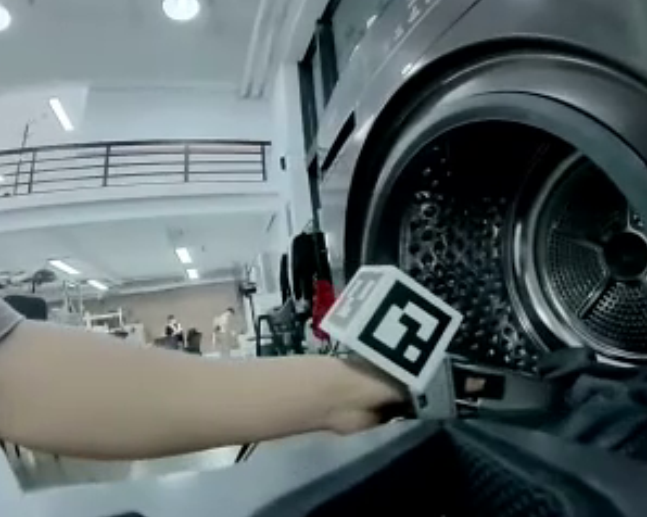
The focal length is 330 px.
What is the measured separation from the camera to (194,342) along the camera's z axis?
5.05 meters

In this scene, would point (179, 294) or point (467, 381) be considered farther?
point (179, 294)

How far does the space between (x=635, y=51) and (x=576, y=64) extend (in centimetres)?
4.4

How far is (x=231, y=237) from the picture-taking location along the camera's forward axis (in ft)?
18.67

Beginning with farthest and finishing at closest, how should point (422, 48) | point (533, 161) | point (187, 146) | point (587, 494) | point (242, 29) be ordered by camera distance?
point (187, 146) → point (242, 29) → point (533, 161) → point (422, 48) → point (587, 494)

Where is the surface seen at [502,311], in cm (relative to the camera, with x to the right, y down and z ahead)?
(39.0, 12.3, 64.3)

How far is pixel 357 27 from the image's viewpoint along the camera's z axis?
325.7cm

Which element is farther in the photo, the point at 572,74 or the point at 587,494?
the point at 572,74

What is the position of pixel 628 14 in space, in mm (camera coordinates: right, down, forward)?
(151, -139, 99)

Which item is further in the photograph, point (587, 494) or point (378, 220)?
point (378, 220)

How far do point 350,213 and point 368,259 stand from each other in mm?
67

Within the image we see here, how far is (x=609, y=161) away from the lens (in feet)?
0.44

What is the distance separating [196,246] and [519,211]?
5530 millimetres

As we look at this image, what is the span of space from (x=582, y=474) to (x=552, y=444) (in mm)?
17

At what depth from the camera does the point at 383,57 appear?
1.088 feet

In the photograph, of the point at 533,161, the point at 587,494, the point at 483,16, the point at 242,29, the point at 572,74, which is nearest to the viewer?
the point at 587,494

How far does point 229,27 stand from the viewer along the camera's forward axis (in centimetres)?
459.0

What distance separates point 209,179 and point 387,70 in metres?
5.46

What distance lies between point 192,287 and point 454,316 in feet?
18.70

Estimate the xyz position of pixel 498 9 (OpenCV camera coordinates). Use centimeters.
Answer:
(11.3, -18.6, 18.0)

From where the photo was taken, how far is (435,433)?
0.09m

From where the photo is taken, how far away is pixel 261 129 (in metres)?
5.71

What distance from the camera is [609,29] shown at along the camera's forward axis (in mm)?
111
